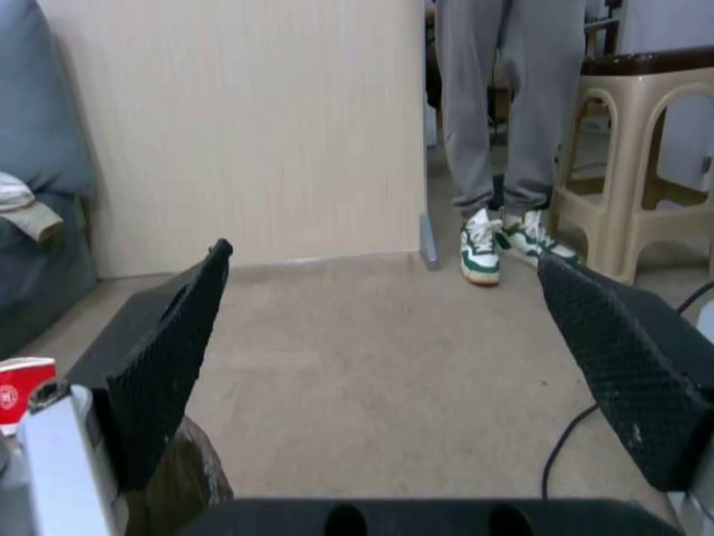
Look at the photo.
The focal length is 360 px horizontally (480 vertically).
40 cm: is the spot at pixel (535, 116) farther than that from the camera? yes
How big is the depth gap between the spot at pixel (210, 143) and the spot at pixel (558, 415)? ~52.2 cm
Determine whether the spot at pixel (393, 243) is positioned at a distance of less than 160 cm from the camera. yes
